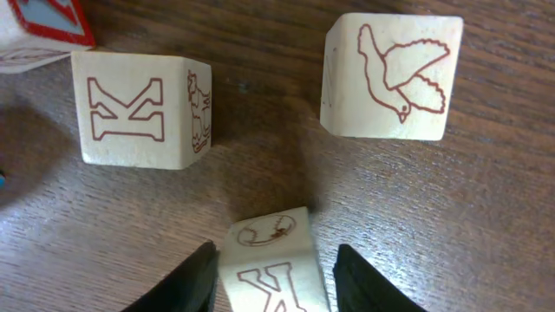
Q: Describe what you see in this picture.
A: Several pale blocks with dark line drawings sit on a brown wooden surface. One shows a letter K, another shows a bird, and one at the top left corner has a red frame on its face. At the bottom, another block sits between two dark fingertips.
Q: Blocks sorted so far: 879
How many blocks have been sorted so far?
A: 879 blocks
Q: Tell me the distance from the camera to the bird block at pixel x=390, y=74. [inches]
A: 2.8 in.
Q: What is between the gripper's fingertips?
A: A white block with dark line markings.
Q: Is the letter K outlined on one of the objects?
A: Yes, in dark lines.
